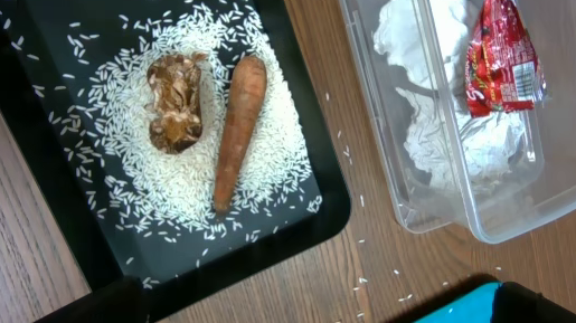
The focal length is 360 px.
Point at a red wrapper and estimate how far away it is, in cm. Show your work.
Location: (502, 59)
Endpoints: (471, 41), (530, 41)
Span in pixels = 530 - 471 = 59 px
Actual span ~ 5.0 cm
Distance = focal length * actual span / span in pixels = 360 * 5.0 / 59 = 30.5 cm
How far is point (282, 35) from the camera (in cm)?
28.0
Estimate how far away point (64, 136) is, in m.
0.250
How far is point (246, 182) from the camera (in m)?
0.294
